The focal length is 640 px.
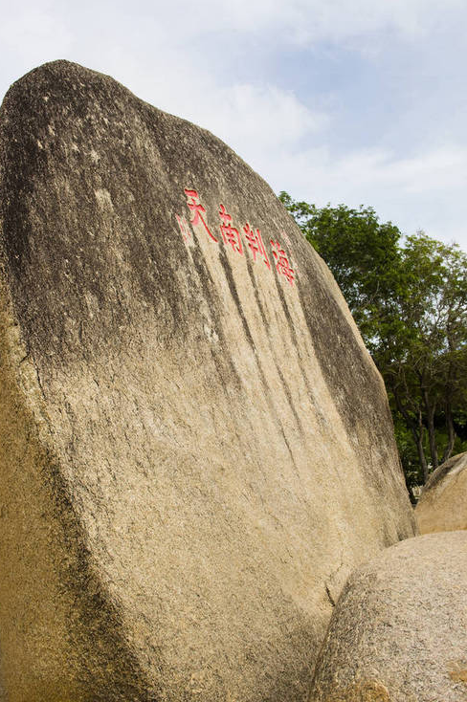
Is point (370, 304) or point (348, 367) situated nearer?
point (348, 367)

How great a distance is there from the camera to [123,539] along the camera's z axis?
236 centimetres

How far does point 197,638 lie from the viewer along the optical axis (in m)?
2.44

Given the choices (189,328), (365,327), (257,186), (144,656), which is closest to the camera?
(144,656)

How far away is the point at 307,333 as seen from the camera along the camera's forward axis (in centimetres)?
493

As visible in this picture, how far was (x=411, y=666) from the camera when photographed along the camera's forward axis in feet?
6.20

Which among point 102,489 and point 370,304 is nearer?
point 102,489

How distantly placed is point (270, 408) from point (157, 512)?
1386 mm

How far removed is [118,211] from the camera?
10.3ft

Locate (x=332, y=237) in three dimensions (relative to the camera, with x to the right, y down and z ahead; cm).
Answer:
(267, -306, 1722)

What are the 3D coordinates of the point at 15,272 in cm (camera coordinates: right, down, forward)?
(-86, -31, 250)

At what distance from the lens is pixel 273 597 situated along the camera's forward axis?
2950 mm

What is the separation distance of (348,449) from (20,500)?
9.63 ft

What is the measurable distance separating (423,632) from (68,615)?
3.94 feet

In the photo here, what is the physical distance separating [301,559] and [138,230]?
1.93 metres

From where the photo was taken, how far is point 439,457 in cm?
2164

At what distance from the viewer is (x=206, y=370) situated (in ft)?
10.9

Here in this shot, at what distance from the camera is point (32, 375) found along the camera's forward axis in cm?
238

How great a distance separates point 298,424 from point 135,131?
6.69 ft

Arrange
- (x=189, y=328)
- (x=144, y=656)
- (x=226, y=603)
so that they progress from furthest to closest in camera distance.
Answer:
(x=189, y=328), (x=226, y=603), (x=144, y=656)

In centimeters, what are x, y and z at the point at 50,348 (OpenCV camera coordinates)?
(-72, -1, 248)

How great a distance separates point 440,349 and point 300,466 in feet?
49.0
